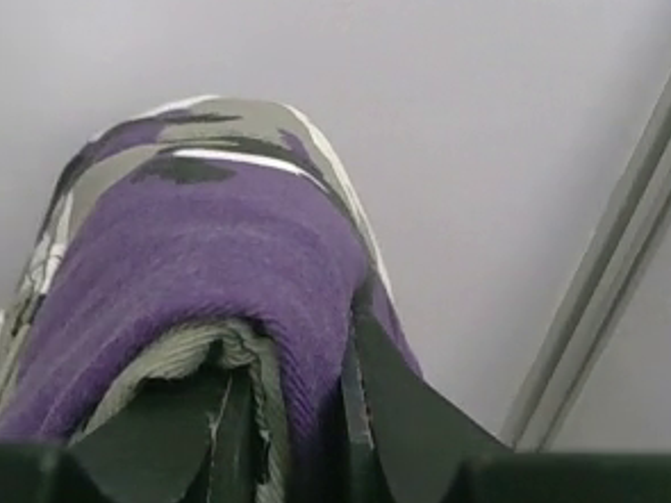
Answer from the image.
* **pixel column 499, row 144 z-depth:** 51 centimeters
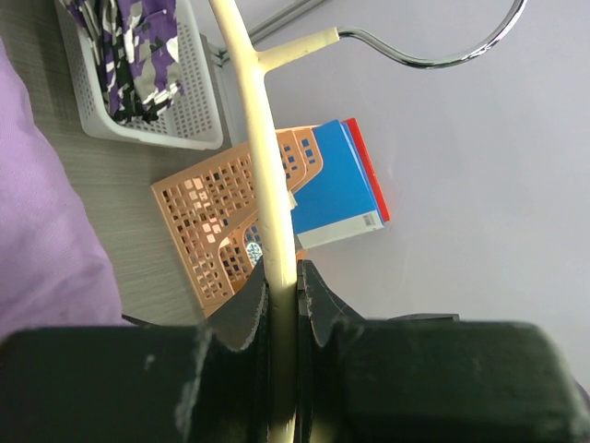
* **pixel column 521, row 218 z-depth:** 73 centimeters
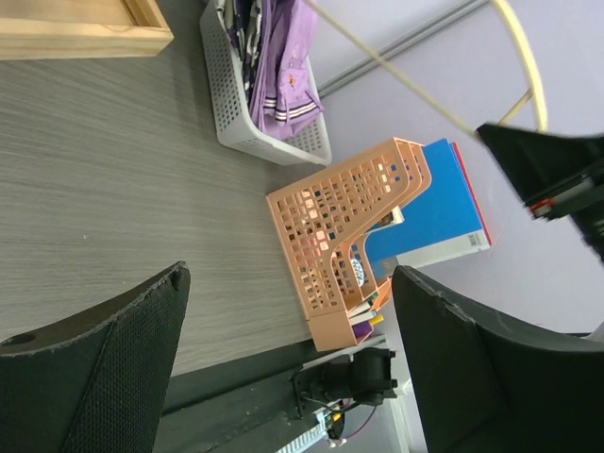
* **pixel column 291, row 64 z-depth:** 69 centimeters
